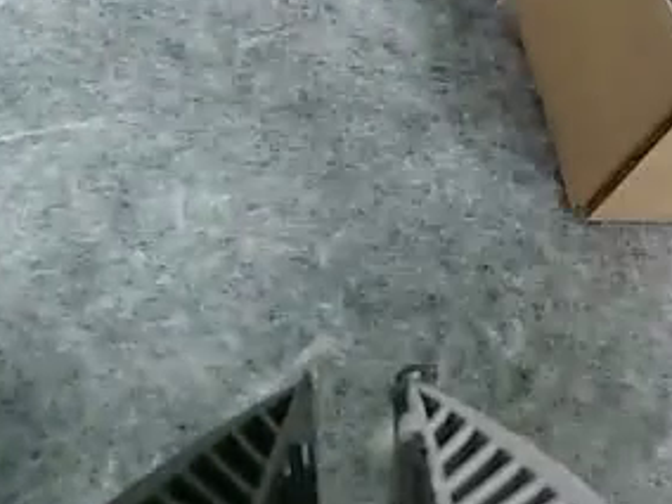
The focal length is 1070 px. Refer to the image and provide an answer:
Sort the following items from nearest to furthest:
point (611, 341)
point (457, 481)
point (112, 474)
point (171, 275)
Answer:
point (457, 481)
point (112, 474)
point (171, 275)
point (611, 341)

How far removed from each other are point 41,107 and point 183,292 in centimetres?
4.8

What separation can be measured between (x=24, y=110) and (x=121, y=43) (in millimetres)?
27

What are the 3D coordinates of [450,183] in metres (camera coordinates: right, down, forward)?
(0.025, -0.015, 0.234)

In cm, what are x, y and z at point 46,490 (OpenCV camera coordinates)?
(-4.7, 3.8, 17.5)

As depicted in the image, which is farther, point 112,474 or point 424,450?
point 112,474

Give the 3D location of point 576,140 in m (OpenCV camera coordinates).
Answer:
(0.054, -0.025, 0.238)

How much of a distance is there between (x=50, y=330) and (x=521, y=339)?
92 millimetres

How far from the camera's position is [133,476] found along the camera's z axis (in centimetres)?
18.1

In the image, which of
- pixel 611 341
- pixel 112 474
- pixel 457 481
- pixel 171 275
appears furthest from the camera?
pixel 611 341

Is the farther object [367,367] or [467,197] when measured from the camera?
[467,197]

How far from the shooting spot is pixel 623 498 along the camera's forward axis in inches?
8.09

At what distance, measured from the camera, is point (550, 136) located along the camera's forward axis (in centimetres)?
25.0

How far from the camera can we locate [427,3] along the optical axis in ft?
0.86

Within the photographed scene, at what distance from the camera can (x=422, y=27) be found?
0.843ft

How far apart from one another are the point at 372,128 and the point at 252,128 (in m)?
0.03

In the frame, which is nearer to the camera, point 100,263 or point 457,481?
point 457,481

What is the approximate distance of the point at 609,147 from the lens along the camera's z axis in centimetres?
22.6

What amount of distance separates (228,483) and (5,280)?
0.09 metres

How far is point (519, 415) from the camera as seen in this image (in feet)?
0.68

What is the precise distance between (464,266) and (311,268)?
0.03 metres

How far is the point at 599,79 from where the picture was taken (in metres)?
0.23

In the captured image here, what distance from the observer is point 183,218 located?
20.9 cm
